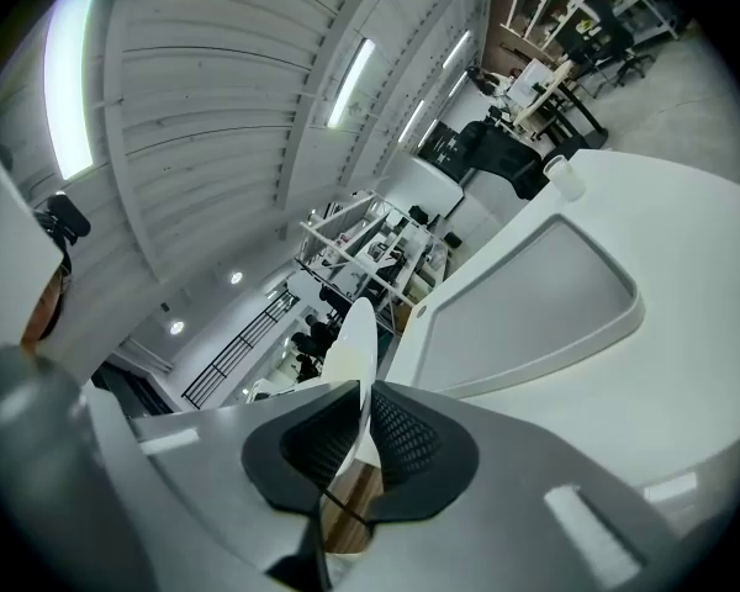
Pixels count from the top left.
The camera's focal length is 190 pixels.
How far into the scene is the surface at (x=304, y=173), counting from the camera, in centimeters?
231.6

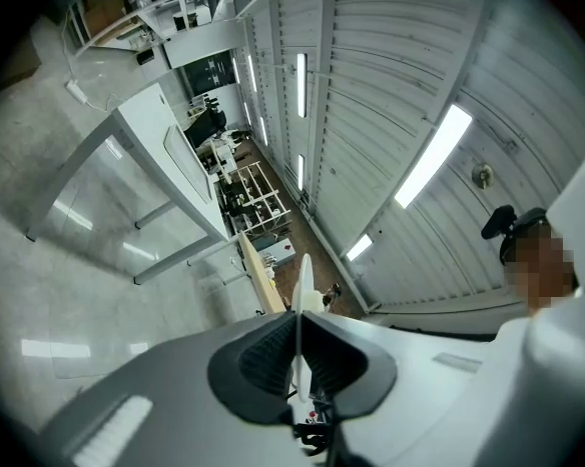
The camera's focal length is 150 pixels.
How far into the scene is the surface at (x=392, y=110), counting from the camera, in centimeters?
117.2

